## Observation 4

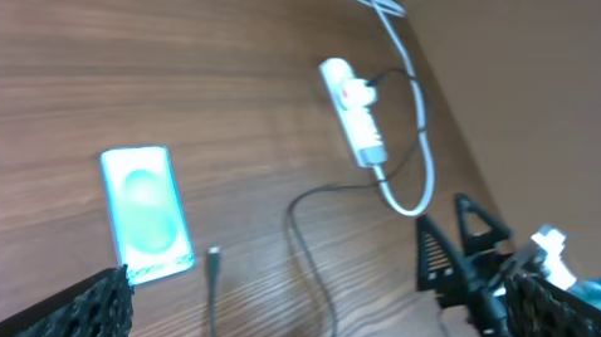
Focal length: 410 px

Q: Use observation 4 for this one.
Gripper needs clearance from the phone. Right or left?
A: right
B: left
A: A
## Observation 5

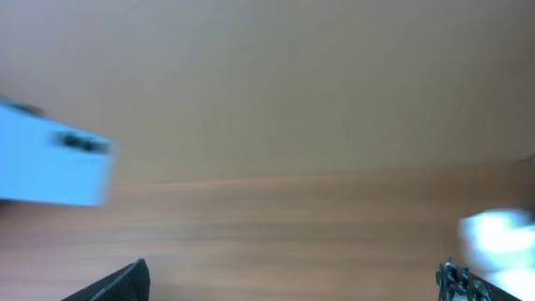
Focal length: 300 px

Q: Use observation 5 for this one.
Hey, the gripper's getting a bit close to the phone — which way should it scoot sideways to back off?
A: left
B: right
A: B
